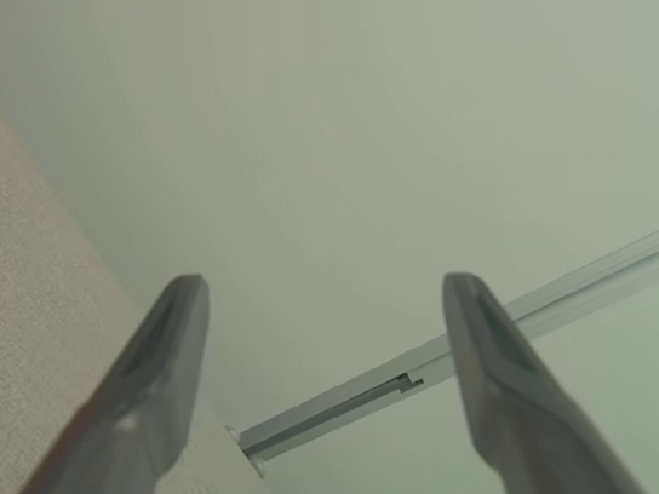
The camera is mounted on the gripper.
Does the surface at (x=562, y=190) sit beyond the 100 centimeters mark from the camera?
No.
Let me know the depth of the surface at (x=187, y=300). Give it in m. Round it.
Somewhere near 0.10 meters.
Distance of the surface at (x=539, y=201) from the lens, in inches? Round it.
Looks like 29 inches.
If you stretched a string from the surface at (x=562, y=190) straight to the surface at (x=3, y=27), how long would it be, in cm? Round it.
It's about 66 centimeters.
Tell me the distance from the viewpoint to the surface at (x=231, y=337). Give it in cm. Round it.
The depth is 77 centimeters.
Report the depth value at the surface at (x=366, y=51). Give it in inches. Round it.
Somewhere near 26 inches.
